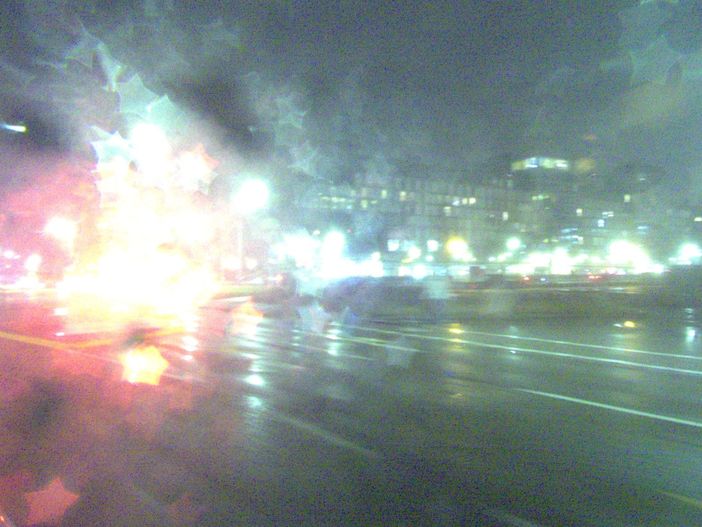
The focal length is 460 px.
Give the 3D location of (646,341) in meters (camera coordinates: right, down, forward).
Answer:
(7.06, 1.82, 11.17)

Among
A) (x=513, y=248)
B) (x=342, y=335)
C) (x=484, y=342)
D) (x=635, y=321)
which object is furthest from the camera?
(x=513, y=248)

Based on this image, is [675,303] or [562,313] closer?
[562,313]

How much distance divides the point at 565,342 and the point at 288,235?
1282 cm

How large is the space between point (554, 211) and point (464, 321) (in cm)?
5813

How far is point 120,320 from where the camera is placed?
10.8m

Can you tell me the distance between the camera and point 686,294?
26543 millimetres

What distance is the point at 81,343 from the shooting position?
31.2 feet

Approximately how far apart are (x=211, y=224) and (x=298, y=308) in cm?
1291

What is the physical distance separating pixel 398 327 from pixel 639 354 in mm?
6364

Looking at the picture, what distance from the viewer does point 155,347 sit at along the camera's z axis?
11.5m

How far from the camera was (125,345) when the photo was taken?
982 cm

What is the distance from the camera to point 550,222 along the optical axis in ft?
219

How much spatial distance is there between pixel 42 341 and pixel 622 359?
1138 cm

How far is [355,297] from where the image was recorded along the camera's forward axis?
58.8ft

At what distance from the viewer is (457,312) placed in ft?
54.1

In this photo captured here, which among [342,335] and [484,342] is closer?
[484,342]

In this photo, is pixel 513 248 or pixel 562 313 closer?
pixel 562 313

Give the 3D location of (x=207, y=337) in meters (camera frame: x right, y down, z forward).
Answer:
(-3.43, 1.71, 10.90)

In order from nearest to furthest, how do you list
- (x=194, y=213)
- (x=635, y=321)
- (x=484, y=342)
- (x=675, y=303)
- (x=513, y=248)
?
(x=484, y=342), (x=194, y=213), (x=635, y=321), (x=675, y=303), (x=513, y=248)

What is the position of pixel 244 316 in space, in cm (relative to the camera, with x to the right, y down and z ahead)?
(-388, 188, 1664)

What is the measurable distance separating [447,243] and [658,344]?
49331 millimetres

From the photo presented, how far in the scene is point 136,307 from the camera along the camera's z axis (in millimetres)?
11075
